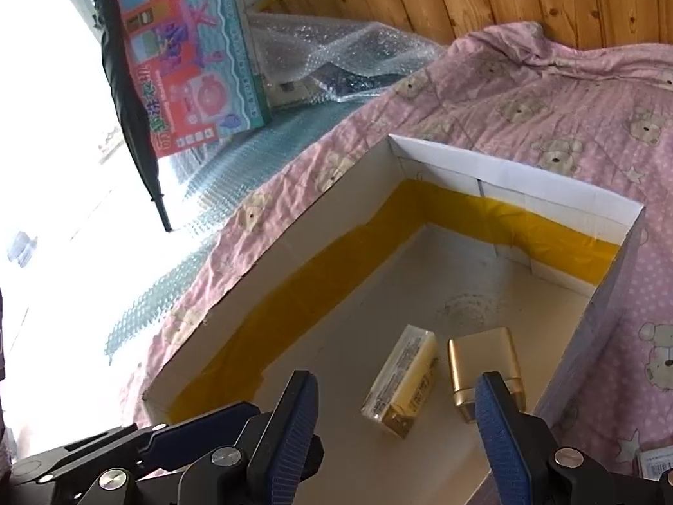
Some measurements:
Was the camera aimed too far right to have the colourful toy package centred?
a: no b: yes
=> b
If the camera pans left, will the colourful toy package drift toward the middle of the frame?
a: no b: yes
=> b
